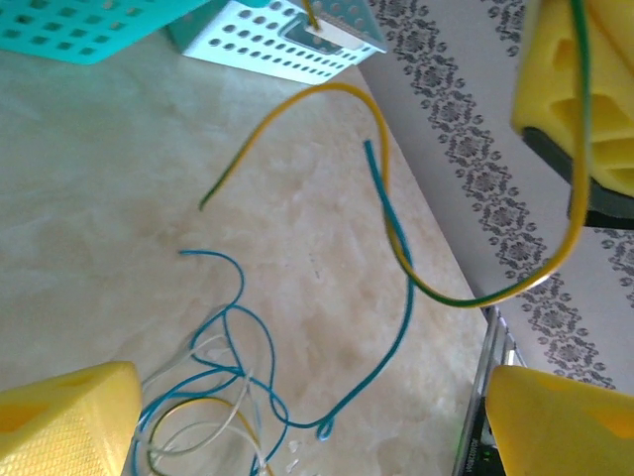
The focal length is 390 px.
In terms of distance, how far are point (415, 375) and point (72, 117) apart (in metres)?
0.326

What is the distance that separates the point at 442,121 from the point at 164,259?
0.522 m

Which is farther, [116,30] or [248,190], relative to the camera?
[248,190]

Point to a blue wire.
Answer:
(408,297)

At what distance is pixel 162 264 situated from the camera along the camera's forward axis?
0.201m

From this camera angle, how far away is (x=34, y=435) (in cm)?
6.1

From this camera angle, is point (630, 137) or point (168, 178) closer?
point (630, 137)

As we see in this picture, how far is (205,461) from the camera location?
7.05 inches

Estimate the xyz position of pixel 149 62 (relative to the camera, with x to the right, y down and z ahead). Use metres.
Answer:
(-0.103, -0.114, 0.246)

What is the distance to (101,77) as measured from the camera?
21.5 cm

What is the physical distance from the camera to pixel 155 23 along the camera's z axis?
181mm

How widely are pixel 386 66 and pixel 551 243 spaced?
1.208ft

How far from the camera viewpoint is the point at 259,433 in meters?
0.207

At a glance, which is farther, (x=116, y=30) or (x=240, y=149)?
(x=240, y=149)

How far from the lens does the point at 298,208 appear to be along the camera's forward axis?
0.314 metres

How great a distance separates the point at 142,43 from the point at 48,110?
0.304ft

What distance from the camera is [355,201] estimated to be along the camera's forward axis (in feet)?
1.291

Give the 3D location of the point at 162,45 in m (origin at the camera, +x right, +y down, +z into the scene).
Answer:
(-0.100, -0.133, 0.262)
